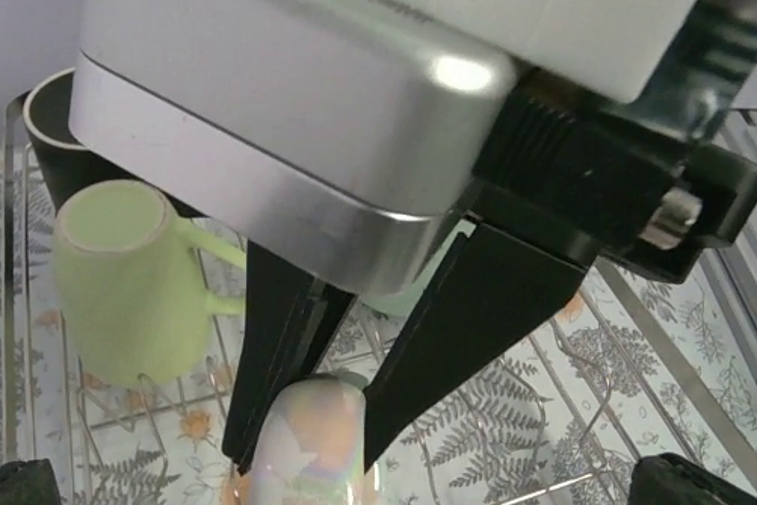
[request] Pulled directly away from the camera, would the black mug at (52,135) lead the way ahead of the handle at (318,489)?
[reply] Yes
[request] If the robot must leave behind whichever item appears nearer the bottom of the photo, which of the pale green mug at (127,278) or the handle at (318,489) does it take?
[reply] The pale green mug
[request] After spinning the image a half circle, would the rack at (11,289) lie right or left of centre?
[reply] Right
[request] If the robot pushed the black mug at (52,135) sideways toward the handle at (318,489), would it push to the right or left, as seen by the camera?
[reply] Right
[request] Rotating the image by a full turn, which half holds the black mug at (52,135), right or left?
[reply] Left
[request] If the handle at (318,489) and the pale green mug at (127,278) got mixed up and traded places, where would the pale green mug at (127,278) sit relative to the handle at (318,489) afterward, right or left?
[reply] Right
